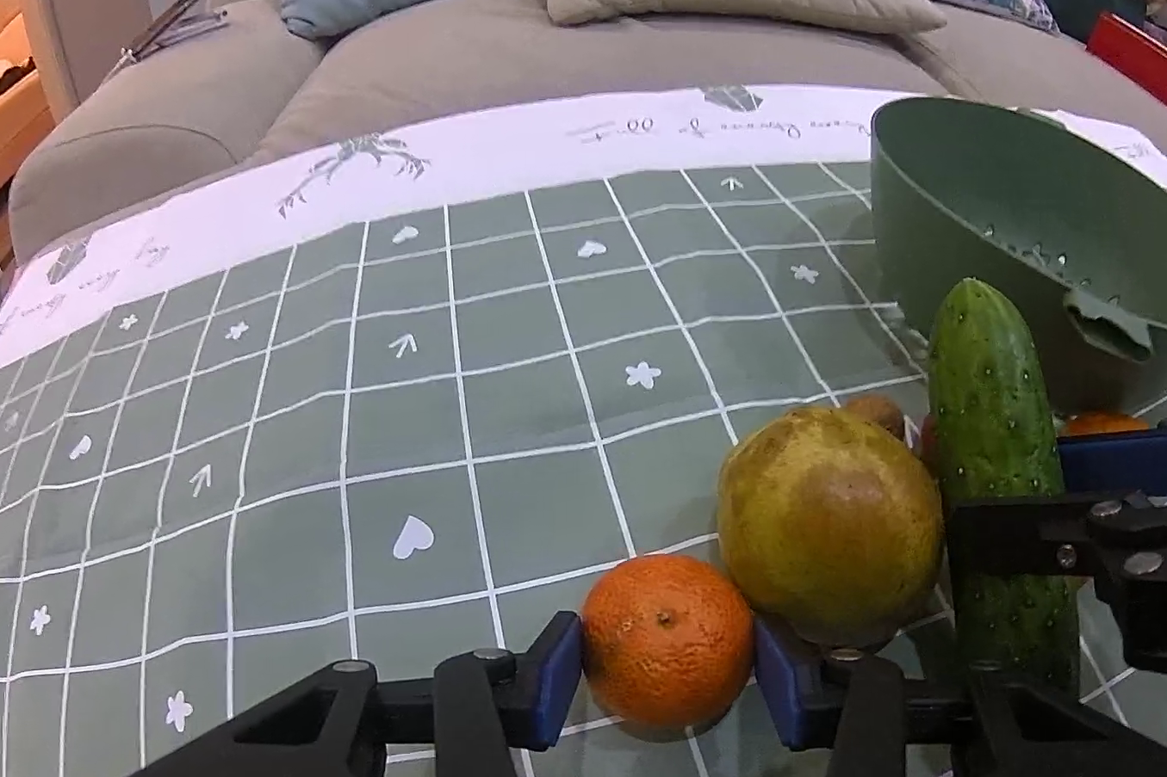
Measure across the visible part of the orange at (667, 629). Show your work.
Actual span ≈ 4.5 cm
Edges: (662, 554), (675, 735)
Span in the image = √((675 - 662)² + (735 - 554)²) = 181 px
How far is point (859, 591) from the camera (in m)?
0.153
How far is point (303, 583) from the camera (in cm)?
19.0
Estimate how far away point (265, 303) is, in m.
0.281
